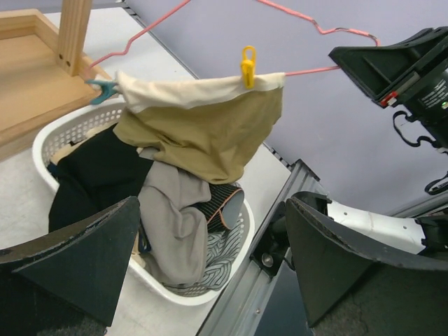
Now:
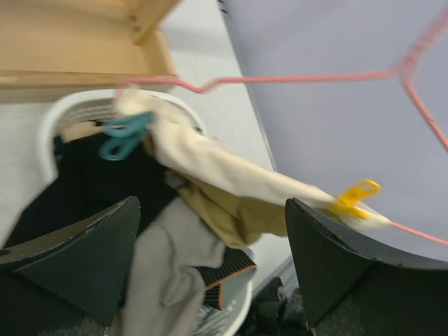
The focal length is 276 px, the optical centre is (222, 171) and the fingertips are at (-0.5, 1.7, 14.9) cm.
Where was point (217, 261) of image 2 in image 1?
[206, 195]
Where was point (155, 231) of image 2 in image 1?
[147, 190]
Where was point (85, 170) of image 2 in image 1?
[79, 172]
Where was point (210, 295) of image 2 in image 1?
[214, 222]
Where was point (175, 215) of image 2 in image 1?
[158, 174]
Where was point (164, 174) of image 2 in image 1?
[137, 152]
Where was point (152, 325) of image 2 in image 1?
[177, 254]
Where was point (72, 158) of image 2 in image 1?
[66, 170]
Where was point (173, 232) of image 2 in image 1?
[161, 186]
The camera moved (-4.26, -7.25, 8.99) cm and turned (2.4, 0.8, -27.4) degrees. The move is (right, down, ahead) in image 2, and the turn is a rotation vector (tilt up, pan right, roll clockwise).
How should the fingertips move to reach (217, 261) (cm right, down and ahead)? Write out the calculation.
In image 1: (206, 195)
Lens distortion: small
Without the rotation = (206, 195) rotated by (-2.4, -0.8, 27.4) degrees = (190, 195)
Shift in y = 195 - 261 = -66 px
Pixels from centre = 195 - 171 = 24 px
Depth = (focal length × move down - pixels from centre × move ahead) / shift = (276 × (-7.25) - 24 × 8.99) / (-66) = (-2001 - 215.76) / (-66) = -2216.76 / (-66) = 33.6 cm
Right of the camera = (x - centre x) × depth / focal length = (217 - 222) × 33.6 / 276 = -0.6 cm
Down from the camera = (y - centre y) × depth / focal length = (261 - 171) × 33.6 / 276 = 11.0 cm
From the fingertips = (right, down, depth) - fingertips = (-0.6, 11.0, 33.6) - (-0.5, 1.7, 14.9) = (-0.1, 9.3, 18.7) cm
Is that point where the fingertips would close? no
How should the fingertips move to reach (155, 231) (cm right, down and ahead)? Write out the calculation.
In image 1: (147, 190)
Lens distortion: small
Without the rotation = (147, 190) rotated by (-2.4, -0.8, 27.4) degrees = (140, 164)
Shift in y = 164 - 231 = -67 px
Pixels from centre = 164 - 171 = -7 px
Depth = (focal length × move down - pixels from centre × move ahead) / shift = (276 × (-7.25) - (-7) × 8.99) / (-67) = (-2001 - (-62.93)) / (-67) = -1938.07 / (-67) = 28.9 cm
Right of the camera = (x - centre x) × depth / focal length = (155 - 222) × 28.9 / 276 = -7.0 cm
Down from the camera = (y - centre y) × depth / focal length = (231 - 171) × 28.9 / 276 = 6.3 cm
From the fingertips = (right, down, depth) - fingertips = (-7.0, 6.3, 28.9) - (-0.5, 1.7, 14.9) = (-6.5, 4.6, 14.0) cm
Is that point where the fingertips would close? no
